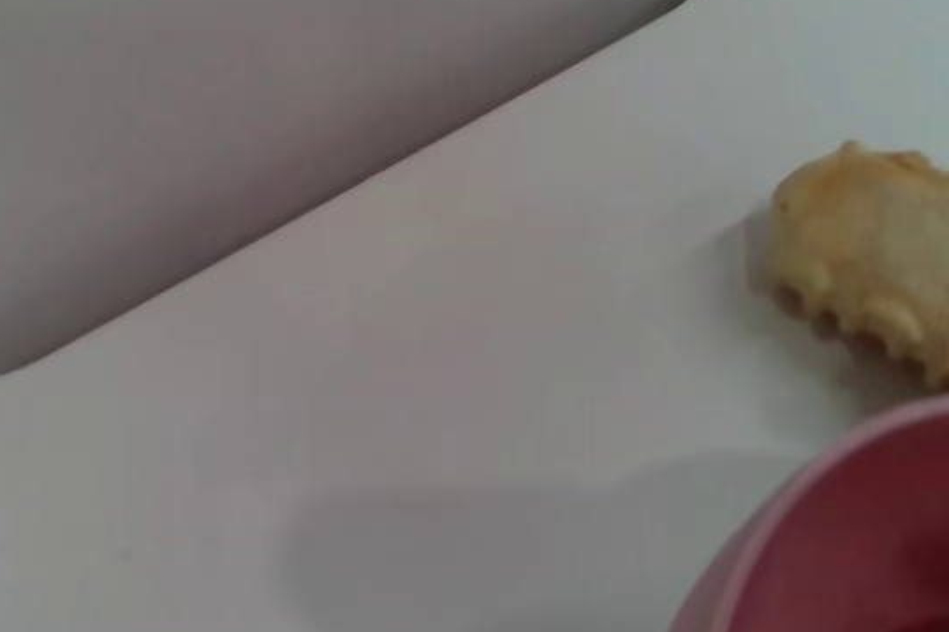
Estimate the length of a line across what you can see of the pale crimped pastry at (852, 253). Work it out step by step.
True span ≈ 6.7 cm
Edge pixels: (852, 141), (852, 338)
Span in pixels = 338 - 141 = 197 px
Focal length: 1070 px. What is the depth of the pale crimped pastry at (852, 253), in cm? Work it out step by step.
Distance = focal length · true span / span in pixels = 1070 · 6.7 / 197 = 36.4 cm
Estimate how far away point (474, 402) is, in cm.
36.1
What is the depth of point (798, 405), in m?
0.34
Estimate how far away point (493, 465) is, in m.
0.35
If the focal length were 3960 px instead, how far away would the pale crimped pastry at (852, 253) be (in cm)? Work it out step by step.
Distance = focal length · true span / span in pixels = 3960 · 6.7 / 197 = 134.7 cm
